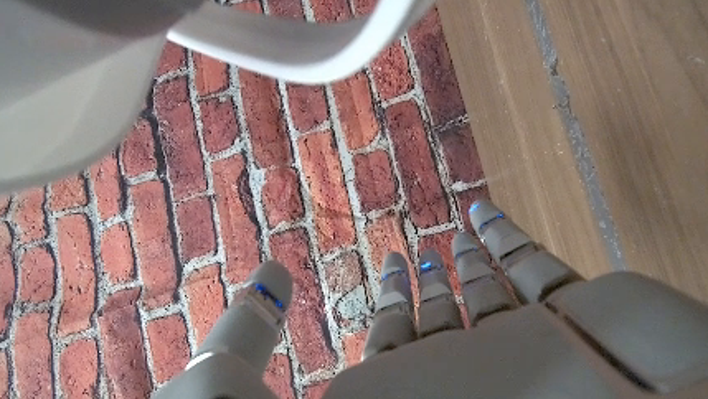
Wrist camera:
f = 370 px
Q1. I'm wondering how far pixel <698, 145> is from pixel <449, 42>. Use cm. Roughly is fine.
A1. ~45 centimetres

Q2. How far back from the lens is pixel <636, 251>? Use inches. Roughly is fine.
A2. ~8 inches

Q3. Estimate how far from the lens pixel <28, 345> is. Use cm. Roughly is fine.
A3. ~57 centimetres

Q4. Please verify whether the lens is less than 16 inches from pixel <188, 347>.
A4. nope

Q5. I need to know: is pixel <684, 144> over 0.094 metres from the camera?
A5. yep

